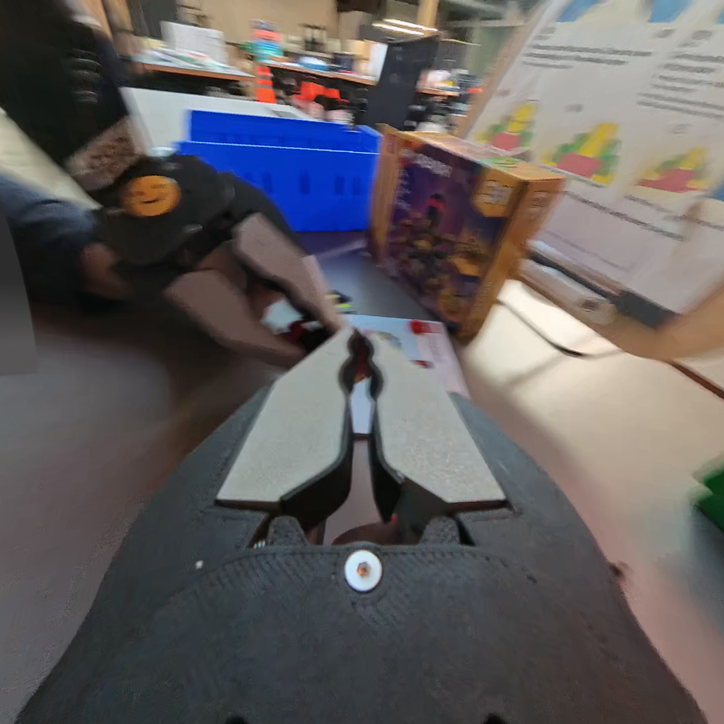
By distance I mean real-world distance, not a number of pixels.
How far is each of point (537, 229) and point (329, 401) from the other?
0.784ft

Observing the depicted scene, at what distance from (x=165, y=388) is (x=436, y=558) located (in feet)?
0.74

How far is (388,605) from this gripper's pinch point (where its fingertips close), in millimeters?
118

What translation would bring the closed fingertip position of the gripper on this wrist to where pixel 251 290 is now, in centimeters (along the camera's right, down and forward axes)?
(-7.7, -3.6, 6.2)

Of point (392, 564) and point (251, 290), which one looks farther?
point (251, 290)

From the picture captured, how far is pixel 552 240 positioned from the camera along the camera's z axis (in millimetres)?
272

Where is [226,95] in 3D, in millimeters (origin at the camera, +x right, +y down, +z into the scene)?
(-1106, -2165, 2472)

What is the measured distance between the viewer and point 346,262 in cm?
38.7

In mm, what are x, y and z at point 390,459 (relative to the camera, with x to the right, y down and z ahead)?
(7, 24, 74)

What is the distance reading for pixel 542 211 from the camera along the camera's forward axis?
22.7 cm

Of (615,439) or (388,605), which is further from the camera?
(615,439)

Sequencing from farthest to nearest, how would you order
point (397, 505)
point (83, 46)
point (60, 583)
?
point (60, 583) > point (83, 46) > point (397, 505)

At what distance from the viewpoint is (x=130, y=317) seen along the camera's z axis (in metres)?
0.27

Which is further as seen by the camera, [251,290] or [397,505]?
[251,290]

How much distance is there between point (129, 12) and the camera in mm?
3966

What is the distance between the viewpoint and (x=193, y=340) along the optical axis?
0.837ft

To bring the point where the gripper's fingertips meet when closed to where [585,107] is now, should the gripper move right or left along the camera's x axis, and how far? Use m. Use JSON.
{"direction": "right", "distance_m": 0.195}

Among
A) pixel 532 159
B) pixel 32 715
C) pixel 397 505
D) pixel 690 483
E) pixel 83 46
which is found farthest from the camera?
pixel 532 159

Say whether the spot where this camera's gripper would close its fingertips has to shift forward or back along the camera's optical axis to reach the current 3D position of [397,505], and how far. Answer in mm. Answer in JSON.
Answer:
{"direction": "back", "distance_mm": 80}

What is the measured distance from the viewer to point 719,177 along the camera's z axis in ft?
0.67

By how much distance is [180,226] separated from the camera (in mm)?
166

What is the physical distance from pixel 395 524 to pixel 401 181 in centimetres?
30.7

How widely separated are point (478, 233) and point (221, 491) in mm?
253

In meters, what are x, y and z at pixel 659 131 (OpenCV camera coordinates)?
(0.223, -0.172, 0.227)

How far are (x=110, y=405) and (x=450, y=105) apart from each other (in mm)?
5805

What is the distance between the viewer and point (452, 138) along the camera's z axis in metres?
0.28

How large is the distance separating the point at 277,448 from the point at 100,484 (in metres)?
0.16
